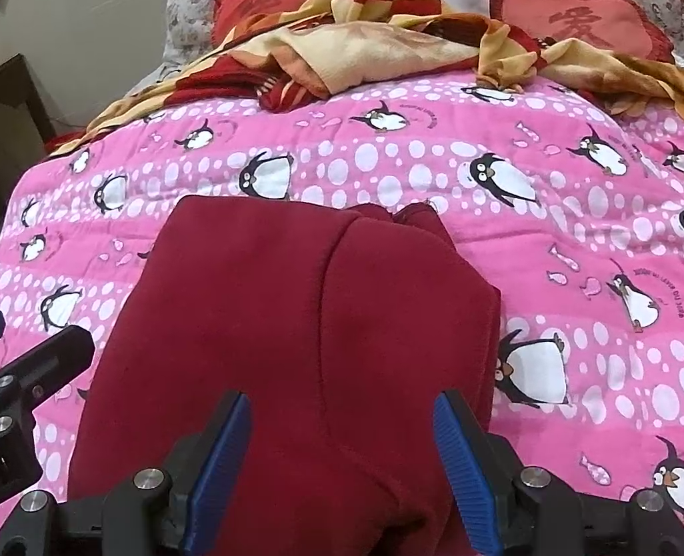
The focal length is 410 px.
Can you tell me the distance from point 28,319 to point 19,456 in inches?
12.41

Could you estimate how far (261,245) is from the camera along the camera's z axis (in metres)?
0.227

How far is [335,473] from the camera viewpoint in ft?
0.467

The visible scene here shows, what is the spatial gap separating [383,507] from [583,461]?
12.4cm

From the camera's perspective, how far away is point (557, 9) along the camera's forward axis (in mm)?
625

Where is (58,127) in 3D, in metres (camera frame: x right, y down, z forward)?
(-1.311, -0.710, 1.476)

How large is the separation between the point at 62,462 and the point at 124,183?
0.286 metres

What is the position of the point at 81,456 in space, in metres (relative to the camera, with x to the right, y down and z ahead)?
(-0.129, 0.086, 0.158)

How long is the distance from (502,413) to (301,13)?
58.9cm

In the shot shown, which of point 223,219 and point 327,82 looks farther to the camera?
point 327,82

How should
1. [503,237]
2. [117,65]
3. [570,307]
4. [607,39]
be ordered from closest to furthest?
[570,307]
[503,237]
[607,39]
[117,65]

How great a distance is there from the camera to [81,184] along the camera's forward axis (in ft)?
1.337

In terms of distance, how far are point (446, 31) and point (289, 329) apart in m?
0.406

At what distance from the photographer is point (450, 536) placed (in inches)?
5.95

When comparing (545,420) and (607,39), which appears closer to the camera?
(545,420)

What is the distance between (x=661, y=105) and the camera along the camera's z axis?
1.202 feet

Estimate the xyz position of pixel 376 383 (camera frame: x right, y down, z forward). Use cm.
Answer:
(1.4, 4.4, 16.8)

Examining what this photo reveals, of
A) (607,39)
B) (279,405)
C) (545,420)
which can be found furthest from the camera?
(607,39)

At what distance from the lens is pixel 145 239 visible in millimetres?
354

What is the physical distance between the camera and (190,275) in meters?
0.221

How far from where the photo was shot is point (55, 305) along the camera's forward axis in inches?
12.53

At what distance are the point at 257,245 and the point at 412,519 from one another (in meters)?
0.163

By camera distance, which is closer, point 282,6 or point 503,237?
point 503,237
